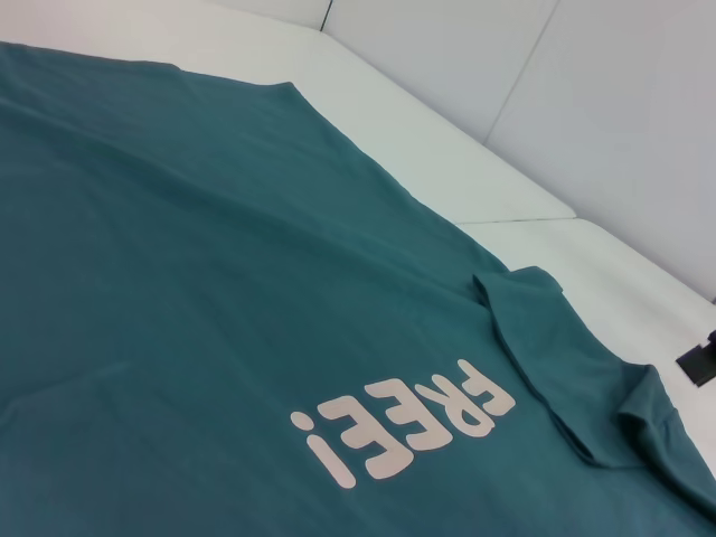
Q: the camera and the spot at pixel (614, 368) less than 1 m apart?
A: yes
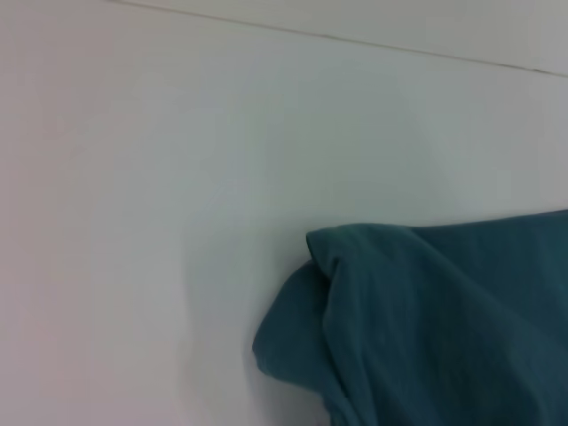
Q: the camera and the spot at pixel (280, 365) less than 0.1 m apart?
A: no
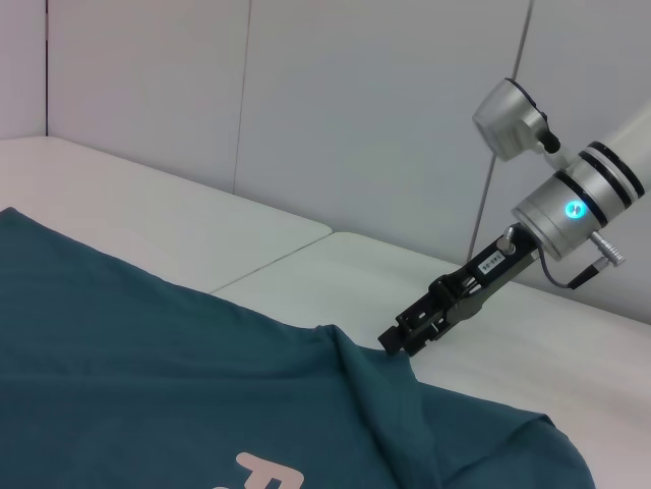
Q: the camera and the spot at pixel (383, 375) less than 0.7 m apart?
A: yes
